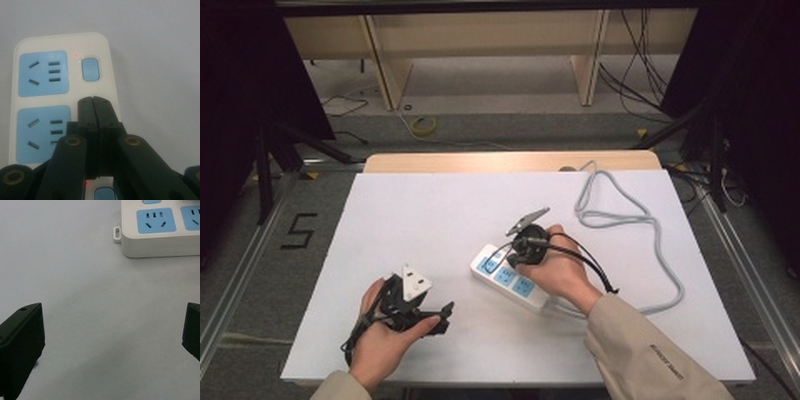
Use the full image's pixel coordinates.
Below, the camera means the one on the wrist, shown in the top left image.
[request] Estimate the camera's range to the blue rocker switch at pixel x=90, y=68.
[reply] 12.6cm
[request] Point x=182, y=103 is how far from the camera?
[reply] 15.6cm
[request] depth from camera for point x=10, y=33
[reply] 16.3cm
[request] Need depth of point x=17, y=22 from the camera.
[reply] 16.8cm
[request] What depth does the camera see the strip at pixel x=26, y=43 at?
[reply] 12.9cm
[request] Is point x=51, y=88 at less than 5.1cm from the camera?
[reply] No
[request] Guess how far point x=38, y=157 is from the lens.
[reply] 10.3cm
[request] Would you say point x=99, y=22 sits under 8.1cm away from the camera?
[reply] No
